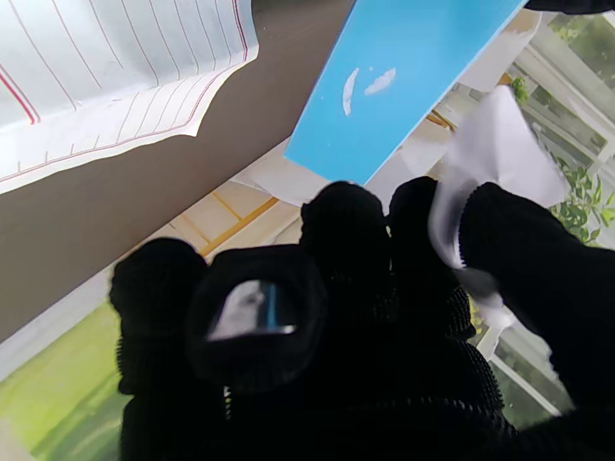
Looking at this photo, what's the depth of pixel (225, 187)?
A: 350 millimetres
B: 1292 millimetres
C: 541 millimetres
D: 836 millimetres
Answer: C: 541 millimetres
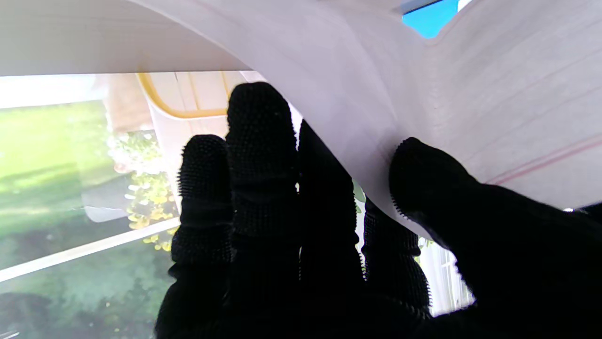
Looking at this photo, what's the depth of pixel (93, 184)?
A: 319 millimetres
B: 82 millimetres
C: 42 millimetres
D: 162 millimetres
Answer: A: 319 millimetres
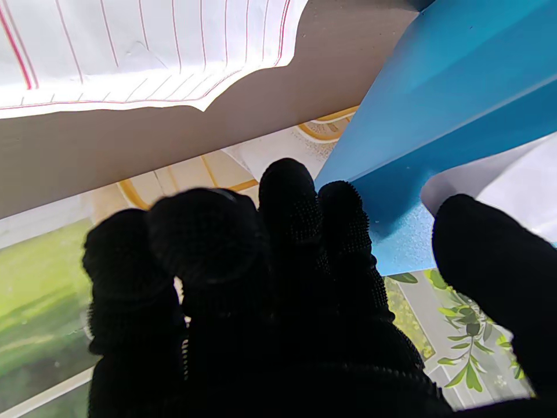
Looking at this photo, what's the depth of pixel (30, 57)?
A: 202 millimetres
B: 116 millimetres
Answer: B: 116 millimetres
